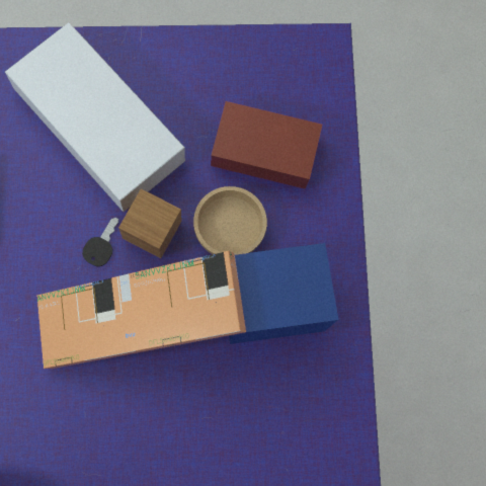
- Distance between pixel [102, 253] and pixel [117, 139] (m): 0.11 meters
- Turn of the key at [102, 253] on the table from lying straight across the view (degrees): 62 deg
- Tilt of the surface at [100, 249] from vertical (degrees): 90 deg
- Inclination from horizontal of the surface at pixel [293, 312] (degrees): 0 deg
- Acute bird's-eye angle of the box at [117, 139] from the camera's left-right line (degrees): 48 deg
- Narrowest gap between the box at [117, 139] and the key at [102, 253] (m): 0.01 meters
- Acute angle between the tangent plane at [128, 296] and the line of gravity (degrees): 65 deg
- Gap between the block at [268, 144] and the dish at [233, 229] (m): 0.02 meters
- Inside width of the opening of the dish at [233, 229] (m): 0.06 meters
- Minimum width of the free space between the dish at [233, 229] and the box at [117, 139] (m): 0.04 meters
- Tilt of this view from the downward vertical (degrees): 14 deg
